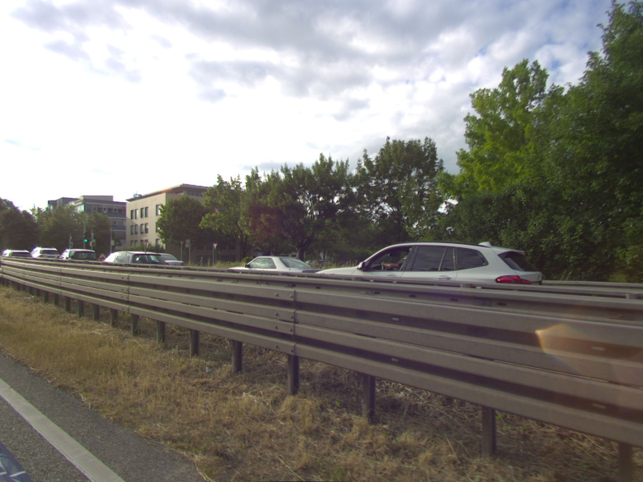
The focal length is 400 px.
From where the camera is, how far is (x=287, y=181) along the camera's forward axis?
3478cm

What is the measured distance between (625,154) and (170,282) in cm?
1821

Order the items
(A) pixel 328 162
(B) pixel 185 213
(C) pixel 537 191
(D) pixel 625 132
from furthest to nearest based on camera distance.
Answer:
(B) pixel 185 213 > (A) pixel 328 162 > (C) pixel 537 191 > (D) pixel 625 132

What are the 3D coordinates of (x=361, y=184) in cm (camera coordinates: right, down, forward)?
(358, -505, 3682)

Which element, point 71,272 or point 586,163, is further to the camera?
point 586,163

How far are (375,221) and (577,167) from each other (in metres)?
16.2

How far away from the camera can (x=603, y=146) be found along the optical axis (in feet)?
48.5

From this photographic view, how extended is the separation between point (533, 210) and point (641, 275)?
4476 mm

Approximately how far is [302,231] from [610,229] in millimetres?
23307

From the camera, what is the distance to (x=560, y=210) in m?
17.8

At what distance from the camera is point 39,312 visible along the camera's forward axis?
9.14 meters

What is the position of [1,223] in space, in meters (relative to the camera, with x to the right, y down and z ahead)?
(-54.73, -2.92, 66.09)

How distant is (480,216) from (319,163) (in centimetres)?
1912

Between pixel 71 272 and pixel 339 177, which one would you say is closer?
pixel 71 272

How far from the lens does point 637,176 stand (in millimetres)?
15057

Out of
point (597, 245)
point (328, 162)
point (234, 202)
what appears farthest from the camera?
point (234, 202)

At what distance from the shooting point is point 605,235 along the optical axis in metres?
15.8

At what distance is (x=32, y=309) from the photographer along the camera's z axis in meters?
9.35

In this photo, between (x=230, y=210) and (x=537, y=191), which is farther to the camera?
(x=230, y=210)

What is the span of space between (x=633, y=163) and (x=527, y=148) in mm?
4704

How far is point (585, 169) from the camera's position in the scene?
17.0 meters

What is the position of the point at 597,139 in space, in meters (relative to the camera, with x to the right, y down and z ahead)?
(10.13, -3.64, 15.25)

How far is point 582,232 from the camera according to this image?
1614cm
